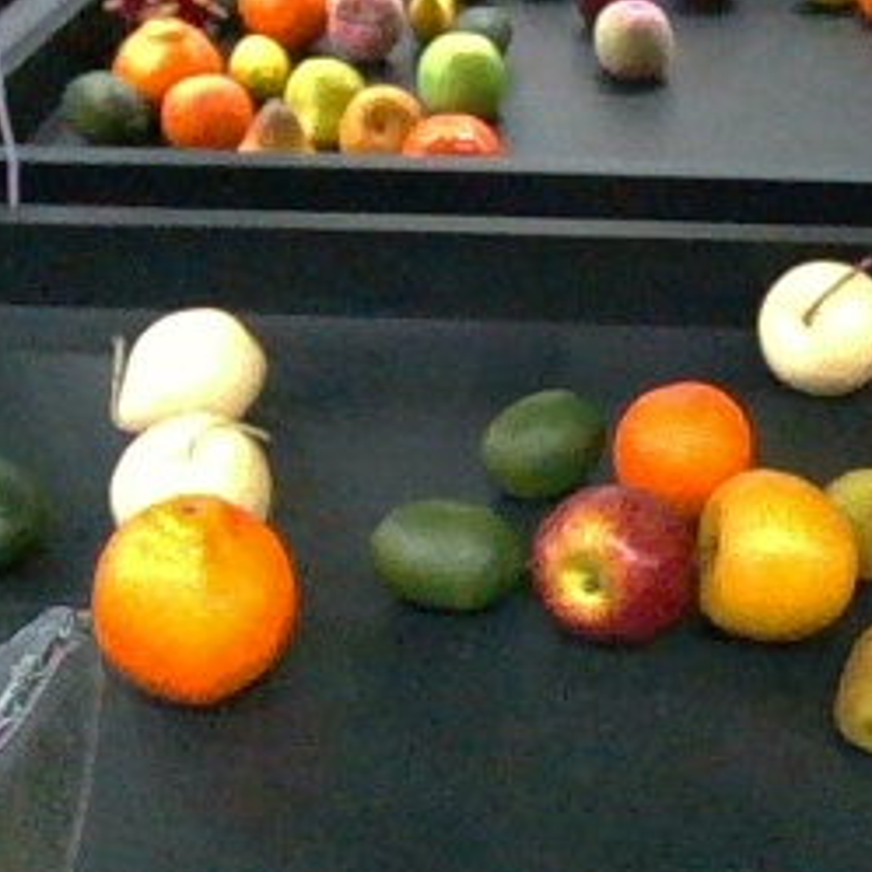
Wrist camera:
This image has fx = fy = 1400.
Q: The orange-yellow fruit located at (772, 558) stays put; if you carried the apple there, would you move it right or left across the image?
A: right
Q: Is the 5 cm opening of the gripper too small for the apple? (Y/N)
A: Y
